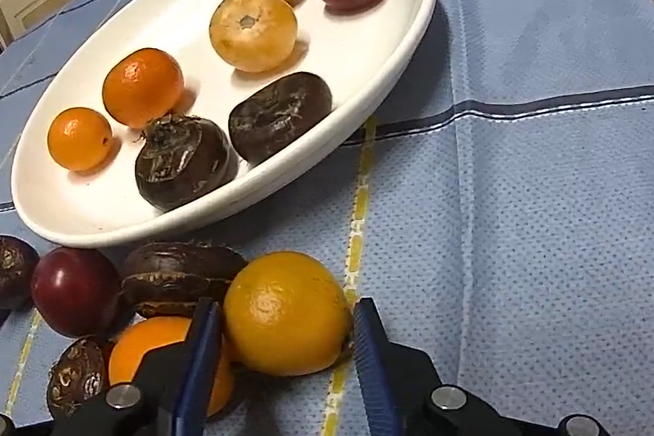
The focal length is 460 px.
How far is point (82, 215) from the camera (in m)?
0.213
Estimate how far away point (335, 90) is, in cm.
19.9
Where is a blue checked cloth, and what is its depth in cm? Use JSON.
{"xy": [567, 230], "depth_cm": 12.4}
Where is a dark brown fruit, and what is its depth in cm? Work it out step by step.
Pixel: (275, 116)
Opposite edges: (232, 144), (326, 83)
Size in pixels = √((326 − 232)² + (144 − 83)²) = 112 px
Physical size ≈ 4.2 cm
Distance = focal length × physical size / size in pixels = 460 × 4.2 / 112 = 17.2 cm
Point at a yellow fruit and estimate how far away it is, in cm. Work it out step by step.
Pixel: (286, 314)
Opposite edges: (276, 253), (298, 375)
Size in pixels = √((298 − 276)² + (375 − 253)²) = 124 px
Physical size ≈ 3.5 cm
Distance = focal length × physical size / size in pixels = 460 × 3.5 / 124 = 13.0 cm
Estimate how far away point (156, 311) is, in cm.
13.6
